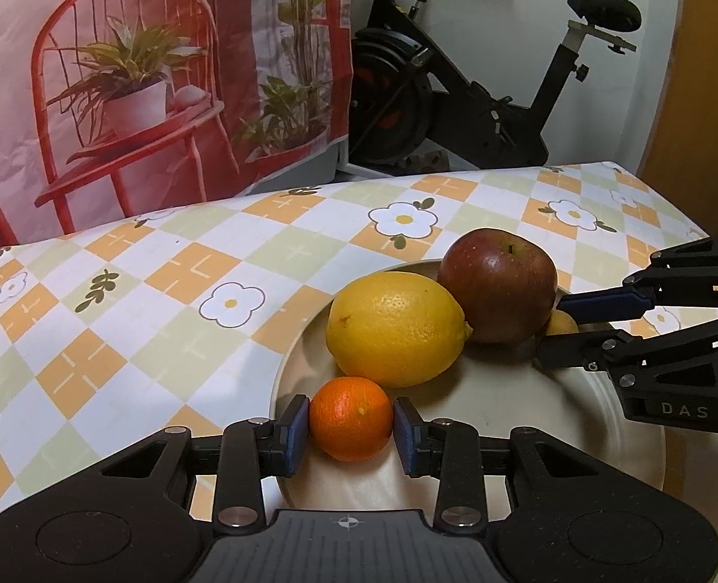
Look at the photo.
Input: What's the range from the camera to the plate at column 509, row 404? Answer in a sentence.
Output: The plate at column 509, row 404 lies at roughly 18.0 cm from the camera.
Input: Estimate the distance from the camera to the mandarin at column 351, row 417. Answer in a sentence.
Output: The mandarin at column 351, row 417 appears at a camera distance of 13.5 cm.
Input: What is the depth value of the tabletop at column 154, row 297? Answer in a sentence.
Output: Measured from the camera, the tabletop at column 154, row 297 is 23.9 cm away.
